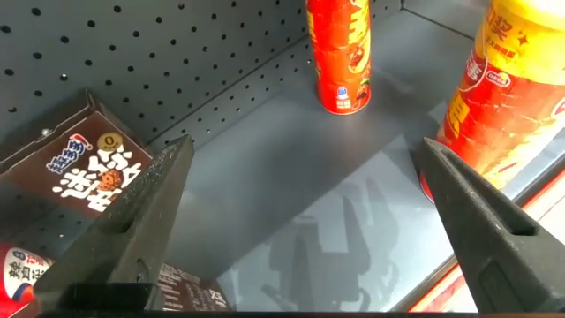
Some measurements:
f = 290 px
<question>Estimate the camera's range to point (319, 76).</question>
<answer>13.2 in</answer>
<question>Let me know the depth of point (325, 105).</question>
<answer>14.6 in</answer>
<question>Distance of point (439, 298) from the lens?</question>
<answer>10.0 in</answer>
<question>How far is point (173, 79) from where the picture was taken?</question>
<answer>12.5 in</answer>
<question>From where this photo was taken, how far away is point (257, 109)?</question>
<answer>16.1 in</answer>
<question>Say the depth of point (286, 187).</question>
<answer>13.2 in</answer>
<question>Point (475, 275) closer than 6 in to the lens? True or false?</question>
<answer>true</answer>
